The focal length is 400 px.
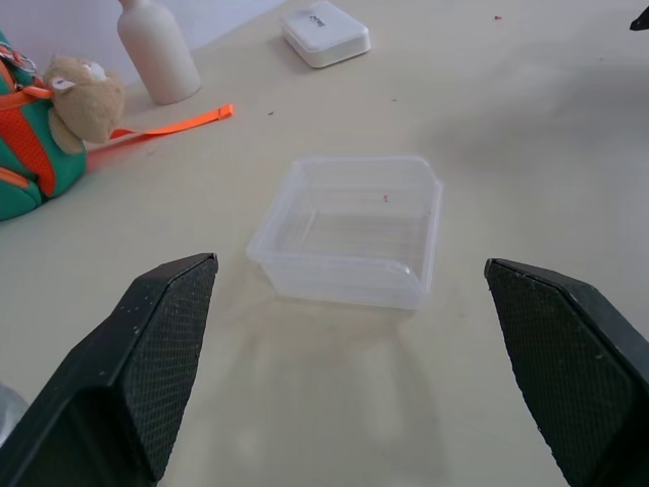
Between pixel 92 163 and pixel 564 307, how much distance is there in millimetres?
498

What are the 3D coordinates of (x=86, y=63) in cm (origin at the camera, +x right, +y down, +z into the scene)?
(-22.5, -17.0, 37.6)

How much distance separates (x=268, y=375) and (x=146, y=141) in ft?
1.185

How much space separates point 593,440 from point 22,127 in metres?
0.462

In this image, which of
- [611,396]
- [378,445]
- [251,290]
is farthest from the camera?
[251,290]

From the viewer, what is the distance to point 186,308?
0.079m

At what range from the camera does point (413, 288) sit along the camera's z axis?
0.676ft

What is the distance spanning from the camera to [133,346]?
0.198ft

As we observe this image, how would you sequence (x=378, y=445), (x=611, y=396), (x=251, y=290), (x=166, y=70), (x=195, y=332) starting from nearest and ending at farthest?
(x=611, y=396) < (x=195, y=332) < (x=378, y=445) < (x=251, y=290) < (x=166, y=70)

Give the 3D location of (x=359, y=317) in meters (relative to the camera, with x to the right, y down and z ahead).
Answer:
(0.019, 0.041, 0.223)

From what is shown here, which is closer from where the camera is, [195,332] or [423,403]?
[195,332]

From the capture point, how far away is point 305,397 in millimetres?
197

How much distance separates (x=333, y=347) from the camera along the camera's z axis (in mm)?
213

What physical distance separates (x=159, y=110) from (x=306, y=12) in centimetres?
24.1

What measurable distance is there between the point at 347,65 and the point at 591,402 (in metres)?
0.471

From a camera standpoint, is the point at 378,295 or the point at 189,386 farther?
the point at 378,295

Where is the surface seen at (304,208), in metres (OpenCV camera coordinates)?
(-0.014, -0.025, 0.287)

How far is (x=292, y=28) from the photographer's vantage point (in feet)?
1.724

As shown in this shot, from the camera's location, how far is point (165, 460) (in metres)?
0.068

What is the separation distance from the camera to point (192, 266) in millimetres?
86

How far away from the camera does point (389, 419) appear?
6.98 inches

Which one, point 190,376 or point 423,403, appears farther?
point 423,403

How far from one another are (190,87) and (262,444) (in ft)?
1.540
